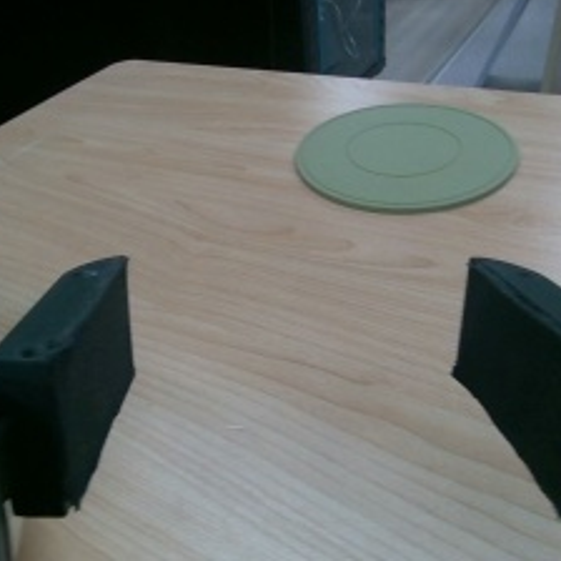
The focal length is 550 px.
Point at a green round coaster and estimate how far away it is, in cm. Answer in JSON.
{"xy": [401, 156], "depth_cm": 40.1}
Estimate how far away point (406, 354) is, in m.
0.265
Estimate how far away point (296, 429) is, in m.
0.241
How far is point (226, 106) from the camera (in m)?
0.529
